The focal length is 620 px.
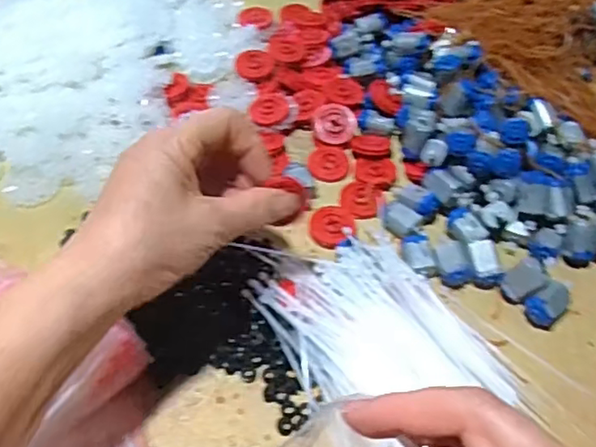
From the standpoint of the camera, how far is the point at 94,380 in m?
0.340

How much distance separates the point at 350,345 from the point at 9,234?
0.814ft

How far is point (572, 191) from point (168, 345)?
28.4 centimetres

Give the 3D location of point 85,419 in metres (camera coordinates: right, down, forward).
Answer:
(-0.115, 0.106, 0.333)

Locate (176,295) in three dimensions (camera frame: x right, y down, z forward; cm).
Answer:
(-7.2, 4.3, 36.9)

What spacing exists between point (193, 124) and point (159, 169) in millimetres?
34

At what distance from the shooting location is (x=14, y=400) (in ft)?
0.824

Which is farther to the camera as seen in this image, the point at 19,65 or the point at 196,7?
the point at 196,7

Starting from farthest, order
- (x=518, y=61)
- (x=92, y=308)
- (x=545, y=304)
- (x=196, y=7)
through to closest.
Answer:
(x=196, y=7) > (x=518, y=61) > (x=545, y=304) > (x=92, y=308)

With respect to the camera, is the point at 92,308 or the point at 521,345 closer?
the point at 92,308

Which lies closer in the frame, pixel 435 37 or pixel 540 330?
pixel 540 330

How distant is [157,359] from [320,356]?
0.094 meters

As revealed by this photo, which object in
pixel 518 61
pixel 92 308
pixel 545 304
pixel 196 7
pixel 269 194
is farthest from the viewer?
pixel 196 7

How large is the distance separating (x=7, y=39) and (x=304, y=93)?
24.2cm

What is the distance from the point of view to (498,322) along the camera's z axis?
386 millimetres

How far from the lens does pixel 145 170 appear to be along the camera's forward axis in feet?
0.981

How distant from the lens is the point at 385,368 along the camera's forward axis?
351mm

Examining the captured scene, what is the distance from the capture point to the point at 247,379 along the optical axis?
1.181ft

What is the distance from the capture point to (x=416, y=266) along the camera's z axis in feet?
1.306

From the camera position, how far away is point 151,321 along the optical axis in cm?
36.2

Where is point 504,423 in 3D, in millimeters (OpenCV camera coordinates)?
(70, 68, 210)

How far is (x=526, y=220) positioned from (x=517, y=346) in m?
0.087

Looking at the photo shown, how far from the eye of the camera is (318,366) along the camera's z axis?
0.353m
